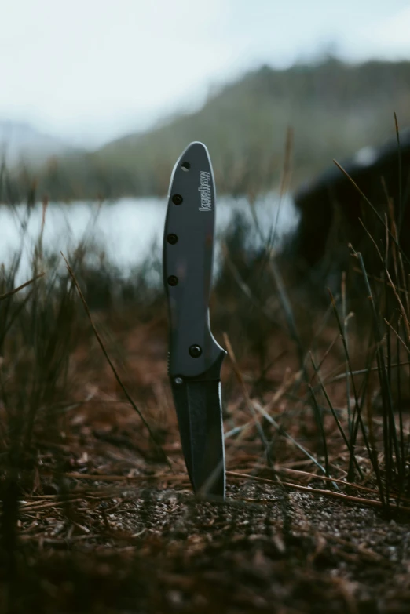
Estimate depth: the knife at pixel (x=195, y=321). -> Its depth is about 38.0 centimetres.
